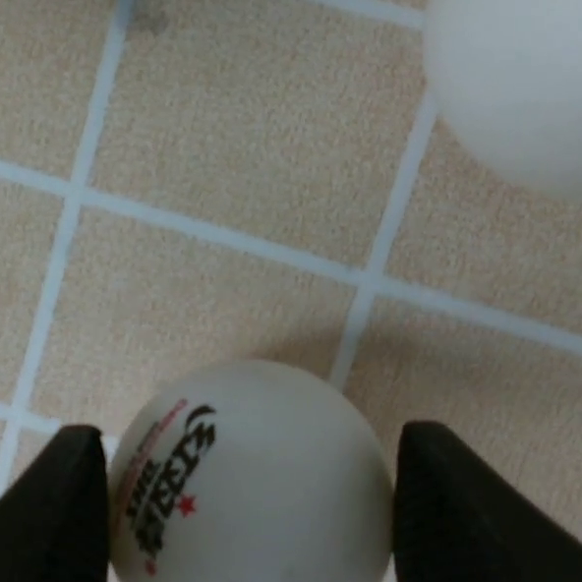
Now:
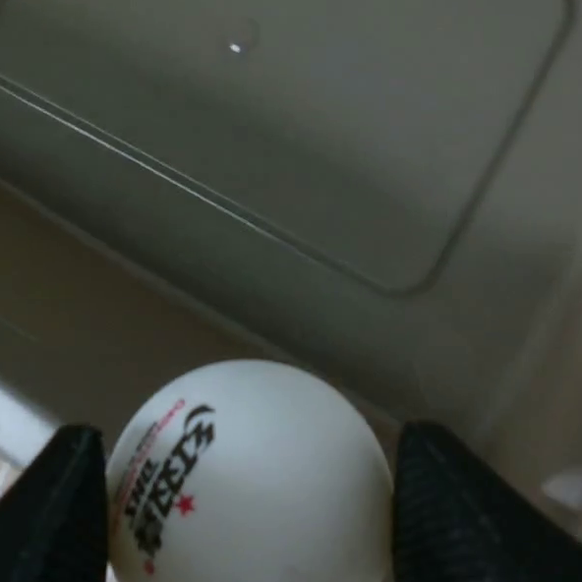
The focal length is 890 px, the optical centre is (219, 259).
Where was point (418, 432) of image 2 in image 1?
on the gripper
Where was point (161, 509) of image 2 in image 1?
moved
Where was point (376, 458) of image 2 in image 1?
on the gripper
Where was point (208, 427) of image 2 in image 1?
moved
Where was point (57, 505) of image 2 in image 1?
on the gripper
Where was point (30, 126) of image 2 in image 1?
out of view
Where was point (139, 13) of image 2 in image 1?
out of view
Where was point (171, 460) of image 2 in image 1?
moved
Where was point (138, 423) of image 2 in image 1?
moved
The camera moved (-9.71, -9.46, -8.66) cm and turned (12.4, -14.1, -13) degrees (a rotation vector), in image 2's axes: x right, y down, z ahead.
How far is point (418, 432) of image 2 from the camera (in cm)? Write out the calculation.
Same point in image 1: it moves with the camera, so can't triangulate
Depth by eye ≈ 11.0 cm
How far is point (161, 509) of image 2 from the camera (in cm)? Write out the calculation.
Same point in image 1: it moved, so can't triangulate
Depth by eye ≈ 10.6 cm
